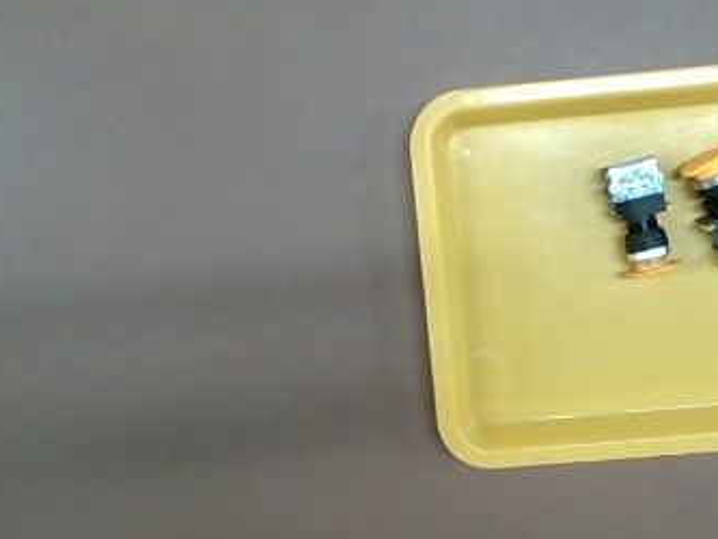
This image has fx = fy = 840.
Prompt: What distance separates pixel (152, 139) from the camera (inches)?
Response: Approximately 24.0 inches

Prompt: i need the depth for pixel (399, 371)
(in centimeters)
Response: Approximately 60.9 centimeters

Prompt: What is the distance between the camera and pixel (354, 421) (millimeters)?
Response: Approximately 619 millimeters

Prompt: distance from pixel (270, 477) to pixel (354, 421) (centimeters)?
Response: Approximately 7.9 centimeters

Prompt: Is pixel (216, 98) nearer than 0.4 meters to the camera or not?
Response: No

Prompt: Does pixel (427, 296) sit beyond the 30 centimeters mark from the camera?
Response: Yes

